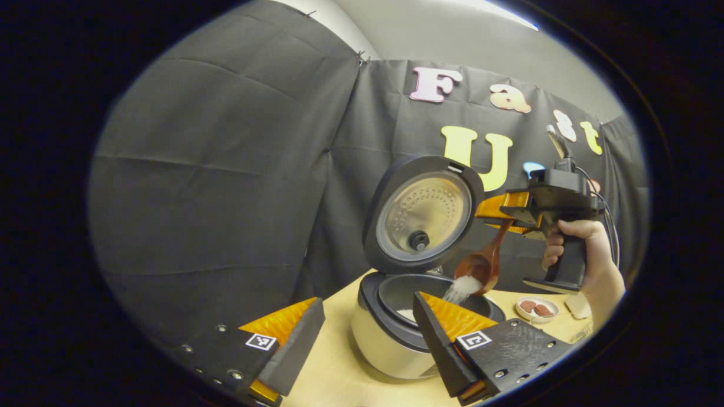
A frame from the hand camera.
the spot at pixel x=488, y=325 distance to camera (cm) = 7.0
range offset the spot at pixel x=406, y=235 behind the rice cooker at x=385, y=344 (cm) = 19.6
depth separation the spot at pixel x=387, y=340 to the spot at pixel x=416, y=120 (cm) = 69.9
camera-nearest of the spot at pixel x=491, y=290 and the spot at pixel x=385, y=120 = spot at pixel x=491, y=290
camera range to the spot at pixel x=278, y=121 (cm) = 64.2
